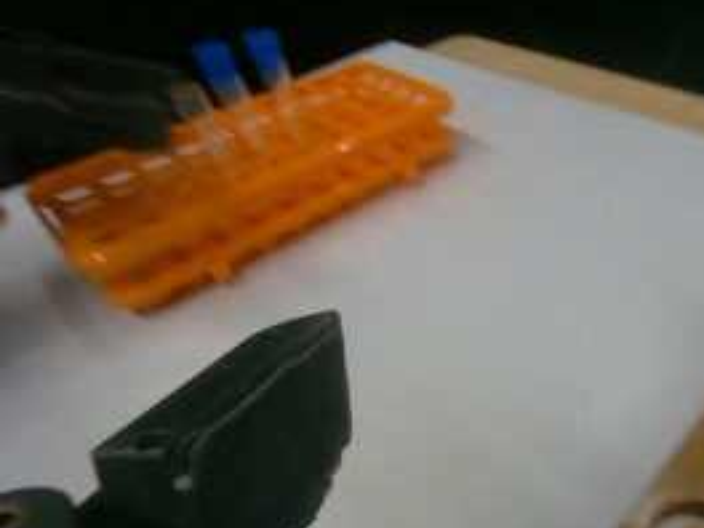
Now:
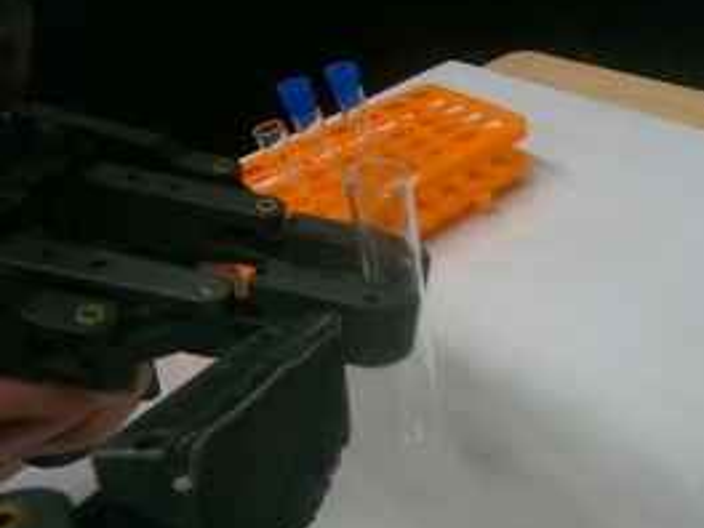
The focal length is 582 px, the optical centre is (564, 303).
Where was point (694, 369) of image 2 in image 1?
[592, 326]
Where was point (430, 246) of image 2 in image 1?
[353, 214]
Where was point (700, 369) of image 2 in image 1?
[597, 326]
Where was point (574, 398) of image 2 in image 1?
[478, 352]
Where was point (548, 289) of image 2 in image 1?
[464, 255]
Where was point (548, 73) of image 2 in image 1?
[487, 57]
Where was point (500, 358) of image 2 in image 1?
[412, 317]
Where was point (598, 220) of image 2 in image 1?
[518, 193]
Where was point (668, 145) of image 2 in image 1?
[591, 126]
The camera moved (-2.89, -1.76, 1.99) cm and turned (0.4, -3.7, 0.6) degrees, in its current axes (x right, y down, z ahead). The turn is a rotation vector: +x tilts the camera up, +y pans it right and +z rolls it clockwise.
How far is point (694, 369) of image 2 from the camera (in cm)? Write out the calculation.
Same point in image 1: (592, 326)
Lens distortion: small
Corrected for the turn = (592, 326) rotated by (-0.4, 3.7, -0.6) degrees = (630, 330)
Parallax in x = 630 - 694 = -64 px
Pixels from centre = 630 - 564 = 66 px
Depth = (focal length * move right - pixels from centre * move ahead) / parallax = (582 * (-2.89) - 66 * 1.99) / (-64) = (-1681.98 - 131.34) / (-64) = -1813.32 / (-64) = 28.3 cm
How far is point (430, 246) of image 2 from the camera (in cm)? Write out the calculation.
Same point in image 1: (353, 214)
Lens distortion: small
Corrected for the turn = (353, 214) rotated by (-0.4, 3.7, -0.6) degrees = (394, 222)
Parallax in x = 394 - 430 = -36 px
Pixels from centre = 394 - 564 = -170 px
Depth = (focal length * move right - pixels from centre * move ahead) / parallax = (582 * (-2.89) - (-170) * 1.99) / (-36) = (-1681.98 - (-338.3)) / (-36) = -1343.68 / (-36) = 37.3 cm
